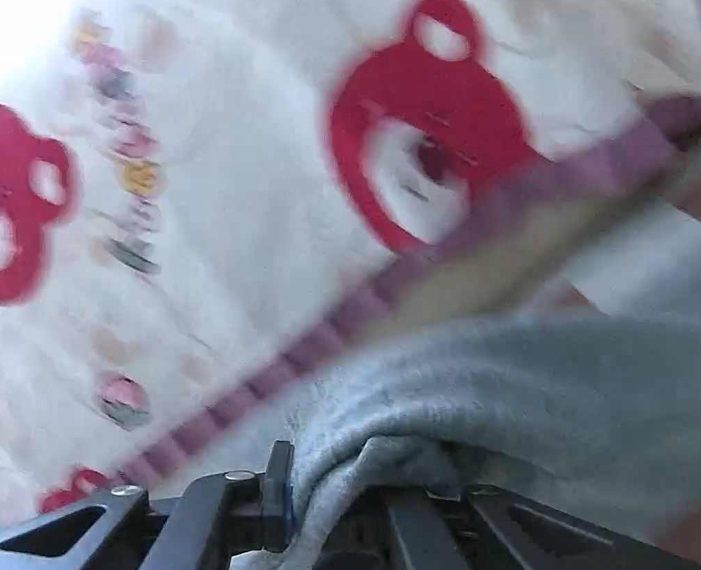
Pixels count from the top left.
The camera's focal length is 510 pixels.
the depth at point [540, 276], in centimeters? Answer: Somewhere near 49.5 cm.
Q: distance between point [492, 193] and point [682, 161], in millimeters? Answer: My estimate is 236 mm.
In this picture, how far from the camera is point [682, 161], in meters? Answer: It's about 0.457 m away.
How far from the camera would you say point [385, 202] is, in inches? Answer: Somewhere near 17.3 in.
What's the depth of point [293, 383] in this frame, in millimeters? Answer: Around 520 mm.
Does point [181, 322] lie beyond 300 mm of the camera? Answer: yes
